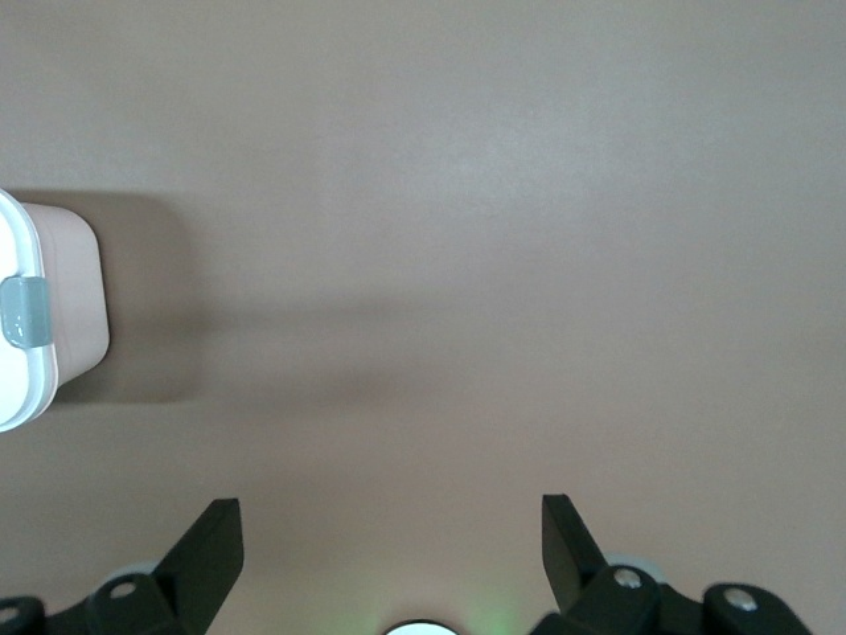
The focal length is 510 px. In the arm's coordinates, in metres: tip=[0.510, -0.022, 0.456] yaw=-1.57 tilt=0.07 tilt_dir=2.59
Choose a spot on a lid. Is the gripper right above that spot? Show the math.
Lid: at (28, 351)
Going straight down, the gripper lands at: (426, 304)
Offset right in the picture ≈ -0.332 m
Offset up in the picture ≈ -0.008 m
Picture right, in the arm's axes = (cos(yaw), sin(yaw)) = (cos(-1.57), sin(-1.57)) = (0.001, -1.000)
Picture up, in the arm's axes = (-sin(yaw), cos(yaw)) = (1.000, 0.001)
Move = offset right × picture right + offset up × picture up = -0.332 × (0.001, -1.000) + (-0.008) × (1.000, 0.001) = (-0.008, 0.332) m
New position = tip + move = (0.510, -0.022) + (-0.008, 0.332) = (0.502, 0.310) m
Length of the move = √((-0.008)² + 0.332²) = 0.332 m
Lined up (within 0.02 m)? 0.332 ≥ 0.02, so no
